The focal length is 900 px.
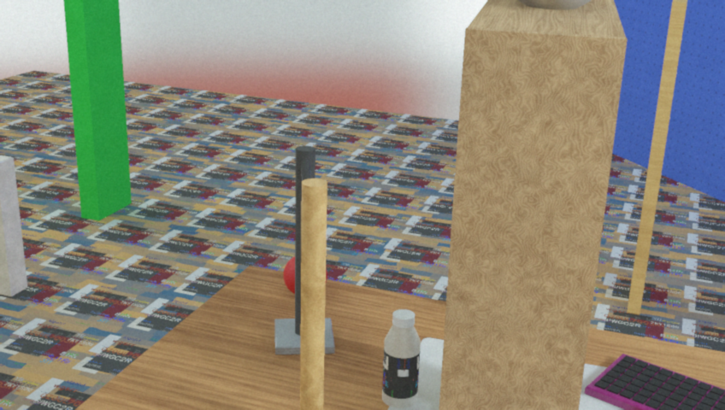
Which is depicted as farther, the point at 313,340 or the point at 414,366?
the point at 414,366

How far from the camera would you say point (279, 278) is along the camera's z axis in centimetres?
163.8

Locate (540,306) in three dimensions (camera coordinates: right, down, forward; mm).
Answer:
(214, 121, 1078)

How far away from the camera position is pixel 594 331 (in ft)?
4.86

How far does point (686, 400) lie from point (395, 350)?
1.368ft

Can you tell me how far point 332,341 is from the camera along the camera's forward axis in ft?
4.57

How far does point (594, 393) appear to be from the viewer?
128.5cm

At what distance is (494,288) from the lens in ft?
3.56

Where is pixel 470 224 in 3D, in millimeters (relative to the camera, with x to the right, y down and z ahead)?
(128, 23, 1063)

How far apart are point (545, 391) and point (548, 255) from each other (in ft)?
0.60

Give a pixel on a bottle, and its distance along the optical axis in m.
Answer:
(401, 361), 1.224 m

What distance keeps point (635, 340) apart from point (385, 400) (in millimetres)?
460

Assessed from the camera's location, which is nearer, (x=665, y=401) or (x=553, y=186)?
(x=553, y=186)

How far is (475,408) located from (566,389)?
0.12 m

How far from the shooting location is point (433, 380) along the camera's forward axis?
132.1 centimetres

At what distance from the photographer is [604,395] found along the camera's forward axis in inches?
50.21

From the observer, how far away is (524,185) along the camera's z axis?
103.3 centimetres

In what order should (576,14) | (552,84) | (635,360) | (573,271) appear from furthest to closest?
(635,360) → (576,14) → (573,271) → (552,84)
